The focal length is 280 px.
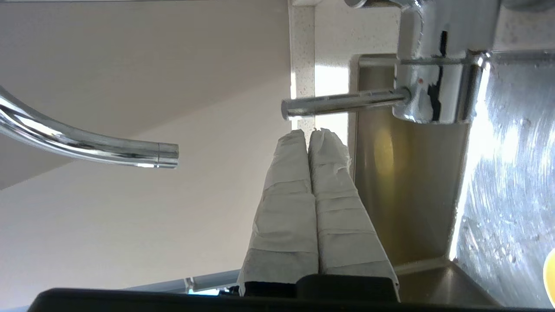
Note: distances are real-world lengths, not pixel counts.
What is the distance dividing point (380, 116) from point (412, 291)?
0.32m

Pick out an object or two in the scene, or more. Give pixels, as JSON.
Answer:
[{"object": "lever", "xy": [342, 103]}]

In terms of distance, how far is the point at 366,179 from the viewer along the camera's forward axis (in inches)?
18.46

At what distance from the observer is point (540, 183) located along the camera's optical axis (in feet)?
1.17

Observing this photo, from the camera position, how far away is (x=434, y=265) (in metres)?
0.53

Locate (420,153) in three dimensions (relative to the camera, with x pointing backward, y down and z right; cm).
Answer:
(-46.2, -0.6, 23.6)

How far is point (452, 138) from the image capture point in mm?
461

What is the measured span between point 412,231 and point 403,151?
0.524 feet

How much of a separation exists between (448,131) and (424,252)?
238mm

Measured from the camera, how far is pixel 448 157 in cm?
47.1

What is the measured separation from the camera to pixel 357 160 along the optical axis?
0.46 meters

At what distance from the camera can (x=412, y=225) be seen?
50.8 centimetres

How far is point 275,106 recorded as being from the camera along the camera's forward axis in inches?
22.47

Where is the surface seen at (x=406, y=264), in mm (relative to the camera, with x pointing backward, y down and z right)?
(-533, 207, 247)

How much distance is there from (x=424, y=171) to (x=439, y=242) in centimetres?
15.8
